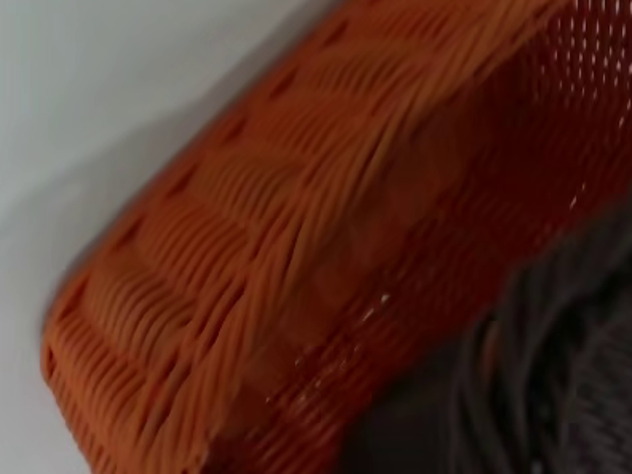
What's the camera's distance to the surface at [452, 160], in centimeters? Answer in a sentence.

The surface at [452, 160] has a depth from the camera of 41.2 cm.

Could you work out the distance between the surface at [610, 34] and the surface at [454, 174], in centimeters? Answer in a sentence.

The straight-line distance between the surface at [610, 34] and the surface at [454, 174] is 8.5 cm.

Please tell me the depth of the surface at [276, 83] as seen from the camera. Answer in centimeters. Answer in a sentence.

The range from the camera to the surface at [276, 83] is 30.6 cm.

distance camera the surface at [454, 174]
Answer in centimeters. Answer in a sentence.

The depth of the surface at [454, 174] is 41.7 cm.

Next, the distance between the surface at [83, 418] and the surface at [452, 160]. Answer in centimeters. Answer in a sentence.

The segment joining the surface at [83, 418] and the surface at [452, 160] has a length of 21.2 cm.

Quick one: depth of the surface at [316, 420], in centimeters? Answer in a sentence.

The distance between the lens and the surface at [316, 420] is 40.0 cm.

